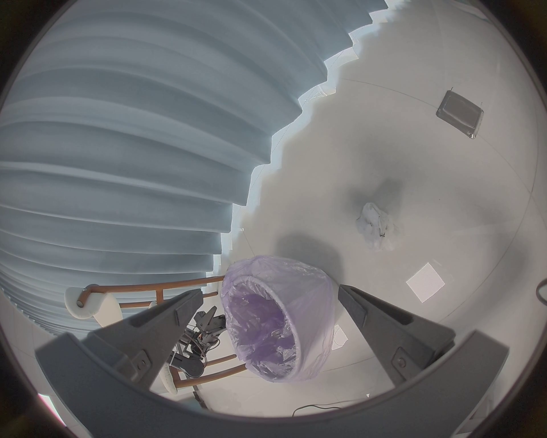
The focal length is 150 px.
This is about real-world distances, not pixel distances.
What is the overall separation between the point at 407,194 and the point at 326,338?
1.113ft

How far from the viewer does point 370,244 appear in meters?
0.293

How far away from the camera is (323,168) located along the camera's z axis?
421mm

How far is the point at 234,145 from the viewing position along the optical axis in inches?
18.29

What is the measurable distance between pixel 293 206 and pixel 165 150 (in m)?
0.488

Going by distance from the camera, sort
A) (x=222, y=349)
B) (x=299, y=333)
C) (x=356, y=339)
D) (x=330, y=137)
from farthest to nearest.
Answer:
(x=222, y=349)
(x=330, y=137)
(x=356, y=339)
(x=299, y=333)

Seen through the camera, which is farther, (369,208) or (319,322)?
(369,208)

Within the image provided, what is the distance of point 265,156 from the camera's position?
56.3 cm

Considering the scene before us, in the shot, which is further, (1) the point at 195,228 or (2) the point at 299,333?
(1) the point at 195,228

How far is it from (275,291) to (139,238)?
0.703 metres

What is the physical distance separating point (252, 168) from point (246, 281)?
517 millimetres

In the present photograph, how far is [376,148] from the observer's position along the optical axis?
0.305 m

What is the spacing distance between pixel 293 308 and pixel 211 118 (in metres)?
0.550

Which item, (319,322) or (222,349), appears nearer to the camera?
(319,322)

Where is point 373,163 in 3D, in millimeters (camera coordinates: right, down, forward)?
(253, -139, 315)

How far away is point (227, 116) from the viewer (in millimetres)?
438

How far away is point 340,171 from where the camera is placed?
0.381 metres

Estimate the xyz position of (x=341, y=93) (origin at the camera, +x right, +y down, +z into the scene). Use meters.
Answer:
(0.225, -0.412, 0.364)

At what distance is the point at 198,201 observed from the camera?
630 millimetres

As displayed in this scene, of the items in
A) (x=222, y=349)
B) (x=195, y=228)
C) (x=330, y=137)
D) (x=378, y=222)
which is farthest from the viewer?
(x=222, y=349)

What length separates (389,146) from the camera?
0.281m

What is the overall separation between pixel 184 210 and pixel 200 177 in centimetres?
17.8

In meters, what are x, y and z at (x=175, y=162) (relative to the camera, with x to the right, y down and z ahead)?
(-0.345, -0.199, 0.442)
